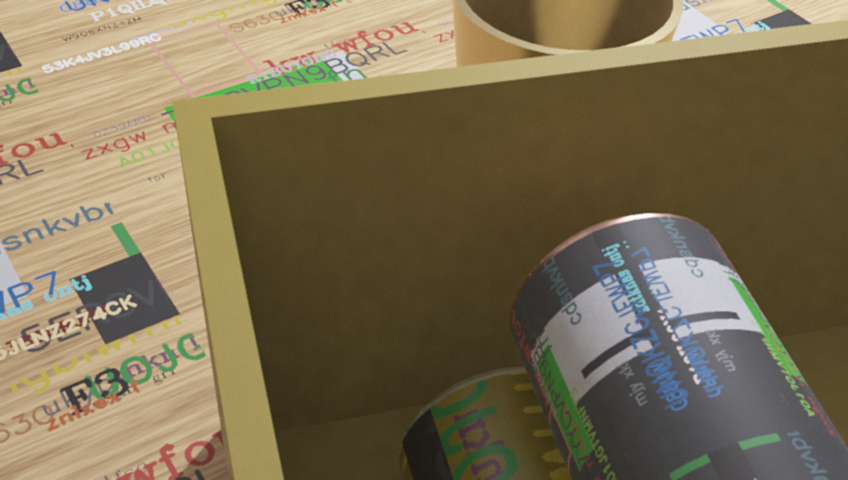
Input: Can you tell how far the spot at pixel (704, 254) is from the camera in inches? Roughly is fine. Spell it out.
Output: Nine inches.
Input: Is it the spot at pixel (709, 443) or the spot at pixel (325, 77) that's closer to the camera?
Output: The spot at pixel (709, 443).
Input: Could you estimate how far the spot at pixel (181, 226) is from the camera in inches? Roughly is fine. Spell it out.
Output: Fifteen inches.
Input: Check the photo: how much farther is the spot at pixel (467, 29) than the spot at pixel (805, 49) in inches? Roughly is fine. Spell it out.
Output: Two inches.
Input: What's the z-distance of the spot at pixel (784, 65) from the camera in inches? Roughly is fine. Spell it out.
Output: Eleven inches.
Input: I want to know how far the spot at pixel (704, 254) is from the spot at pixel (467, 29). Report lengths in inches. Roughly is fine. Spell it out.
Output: Five inches.
